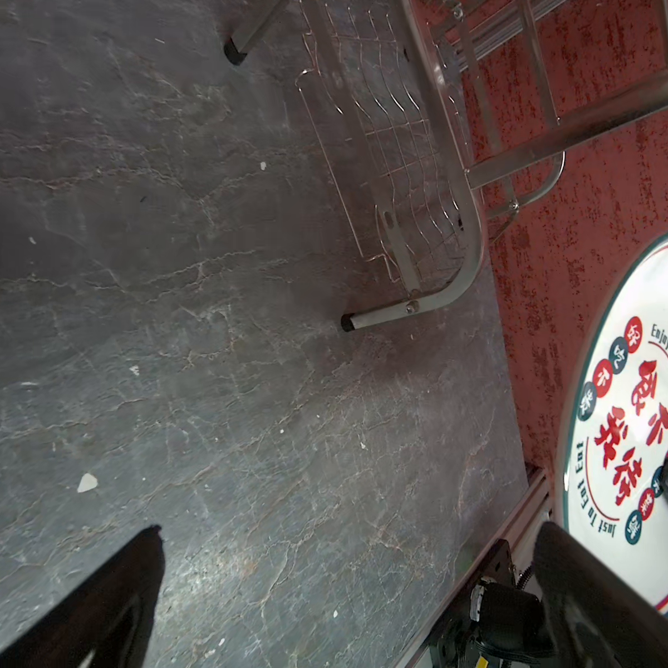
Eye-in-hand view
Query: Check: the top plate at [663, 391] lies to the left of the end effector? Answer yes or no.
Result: no
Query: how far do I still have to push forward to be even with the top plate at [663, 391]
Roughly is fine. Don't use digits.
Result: five inches
